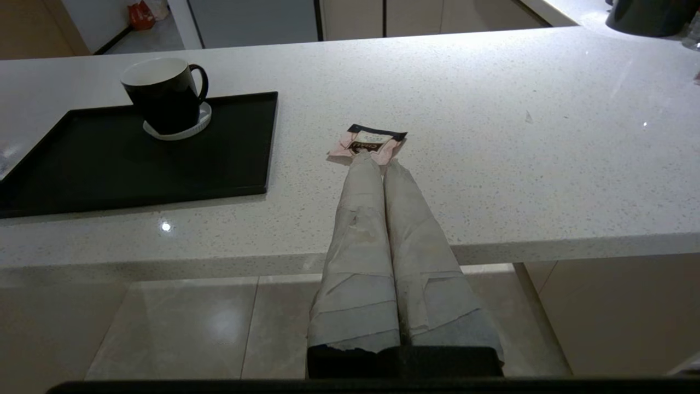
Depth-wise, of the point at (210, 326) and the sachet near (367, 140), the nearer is the sachet near (367, 140).
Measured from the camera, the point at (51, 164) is 0.50 metres away.
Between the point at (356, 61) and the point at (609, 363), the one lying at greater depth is the point at (609, 363).
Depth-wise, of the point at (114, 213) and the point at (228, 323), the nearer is the point at (114, 213).
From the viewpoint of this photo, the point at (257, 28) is 1.74 metres away.
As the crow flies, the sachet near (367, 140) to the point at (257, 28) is 1.53 metres.
